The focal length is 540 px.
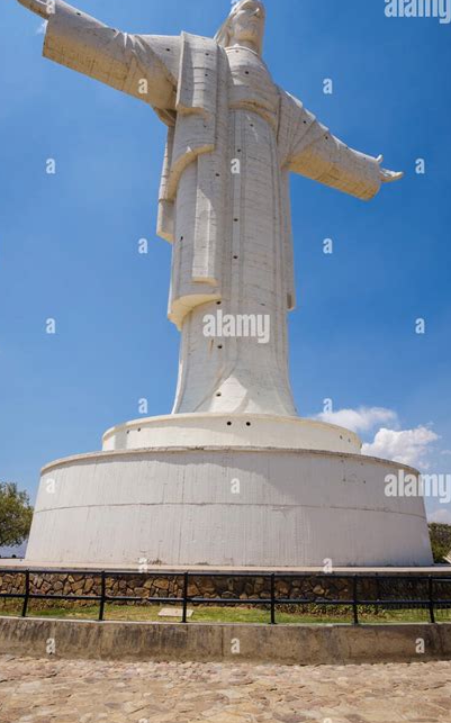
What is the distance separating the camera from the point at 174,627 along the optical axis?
26.4 feet

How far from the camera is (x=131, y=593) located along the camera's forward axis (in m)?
11.5

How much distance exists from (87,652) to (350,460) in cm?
860

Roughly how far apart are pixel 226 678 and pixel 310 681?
1.07m

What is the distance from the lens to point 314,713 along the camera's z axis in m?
5.65

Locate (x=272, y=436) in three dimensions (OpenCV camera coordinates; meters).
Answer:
(1.38, 2.20, 15.89)

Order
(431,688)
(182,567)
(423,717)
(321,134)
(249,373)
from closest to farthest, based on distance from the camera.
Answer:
1. (423,717)
2. (431,688)
3. (182,567)
4. (249,373)
5. (321,134)

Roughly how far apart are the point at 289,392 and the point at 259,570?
315 inches

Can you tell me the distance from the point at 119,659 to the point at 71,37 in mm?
20147

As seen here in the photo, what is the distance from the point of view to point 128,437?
1725cm

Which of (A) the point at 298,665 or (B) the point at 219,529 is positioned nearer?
(A) the point at 298,665

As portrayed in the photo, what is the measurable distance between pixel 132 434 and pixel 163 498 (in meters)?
3.98

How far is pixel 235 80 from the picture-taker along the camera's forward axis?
21.7 meters

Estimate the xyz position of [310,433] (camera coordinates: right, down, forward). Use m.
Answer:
(2.60, 2.19, 16.52)

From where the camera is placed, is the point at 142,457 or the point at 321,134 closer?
the point at 142,457

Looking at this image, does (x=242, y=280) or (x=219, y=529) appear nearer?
(x=219, y=529)

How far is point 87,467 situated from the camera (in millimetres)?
15105

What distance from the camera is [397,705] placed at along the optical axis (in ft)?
19.5

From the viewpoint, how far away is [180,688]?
6502mm

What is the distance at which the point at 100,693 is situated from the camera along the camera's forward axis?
634 centimetres

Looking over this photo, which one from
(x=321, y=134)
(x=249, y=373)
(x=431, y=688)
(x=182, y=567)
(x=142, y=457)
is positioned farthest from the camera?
(x=321, y=134)

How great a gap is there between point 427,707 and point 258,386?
1252cm

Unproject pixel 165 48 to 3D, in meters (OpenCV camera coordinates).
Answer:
(-2.32, -12.17, 21.10)
